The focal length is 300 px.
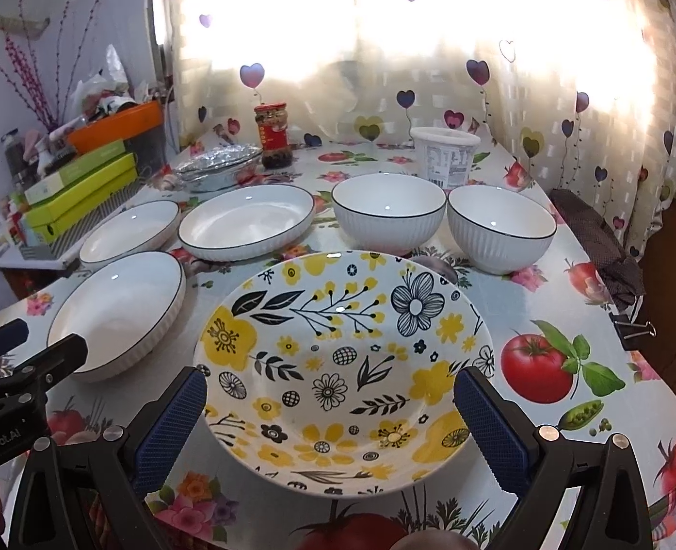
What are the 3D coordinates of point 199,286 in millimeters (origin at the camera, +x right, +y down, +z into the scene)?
(-146, 12, 290)

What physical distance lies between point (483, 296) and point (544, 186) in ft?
1.967

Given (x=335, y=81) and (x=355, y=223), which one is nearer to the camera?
(x=355, y=223)

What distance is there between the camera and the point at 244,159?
473 millimetres

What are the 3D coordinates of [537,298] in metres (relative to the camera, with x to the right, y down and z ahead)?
(0.197, 0.021, 0.247)

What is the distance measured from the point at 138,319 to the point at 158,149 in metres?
0.711

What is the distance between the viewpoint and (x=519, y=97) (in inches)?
18.60

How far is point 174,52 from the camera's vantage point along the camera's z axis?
1.489 ft

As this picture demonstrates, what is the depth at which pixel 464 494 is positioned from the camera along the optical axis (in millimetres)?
126

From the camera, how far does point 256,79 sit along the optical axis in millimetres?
577

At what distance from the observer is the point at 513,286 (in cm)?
26.3

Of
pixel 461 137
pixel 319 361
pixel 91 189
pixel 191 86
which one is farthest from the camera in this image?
pixel 191 86

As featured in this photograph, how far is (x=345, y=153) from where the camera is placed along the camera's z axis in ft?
2.105

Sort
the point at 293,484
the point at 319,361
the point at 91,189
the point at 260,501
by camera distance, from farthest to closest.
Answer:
the point at 91,189, the point at 319,361, the point at 260,501, the point at 293,484

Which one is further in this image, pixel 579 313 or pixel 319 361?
pixel 579 313

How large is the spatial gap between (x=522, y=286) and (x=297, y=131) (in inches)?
24.84

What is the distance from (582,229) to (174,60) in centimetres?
103.0

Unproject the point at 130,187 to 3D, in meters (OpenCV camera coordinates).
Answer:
(-0.499, -0.218, 0.575)

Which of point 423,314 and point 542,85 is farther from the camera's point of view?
point 542,85

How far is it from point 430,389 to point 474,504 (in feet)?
0.269

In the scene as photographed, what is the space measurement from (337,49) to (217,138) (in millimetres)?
382

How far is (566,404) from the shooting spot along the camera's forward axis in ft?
0.516

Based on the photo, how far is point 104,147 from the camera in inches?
18.74
